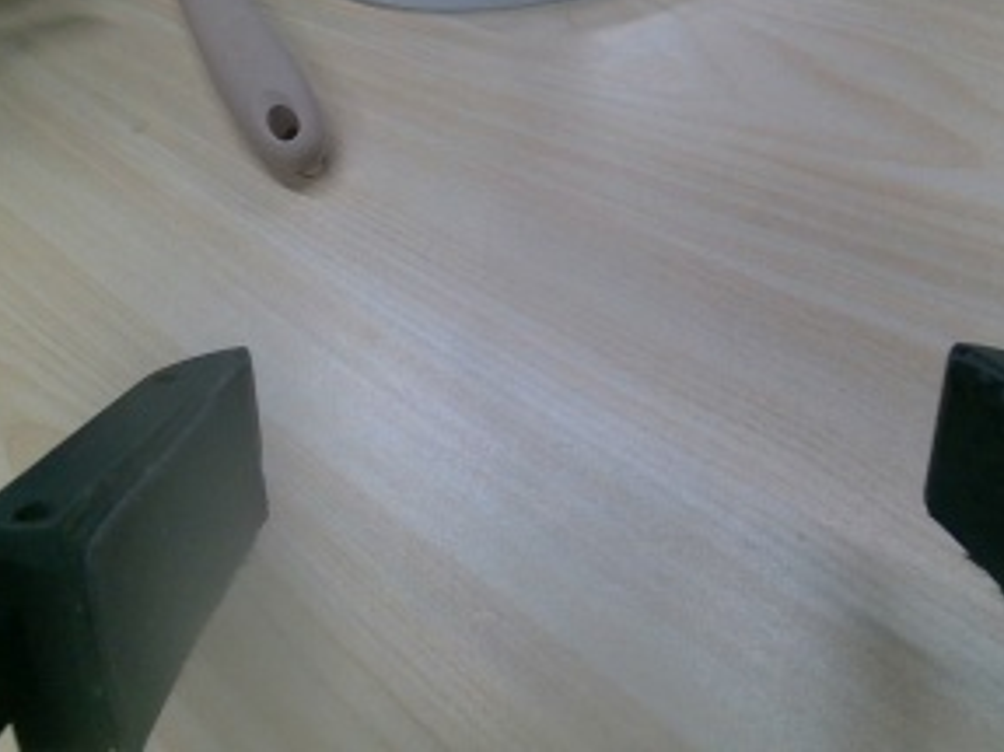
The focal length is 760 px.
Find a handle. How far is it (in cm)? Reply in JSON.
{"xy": [246, 61], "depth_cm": 21.0}
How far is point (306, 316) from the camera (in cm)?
17.3
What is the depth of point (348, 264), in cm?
17.9
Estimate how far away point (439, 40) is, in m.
0.220
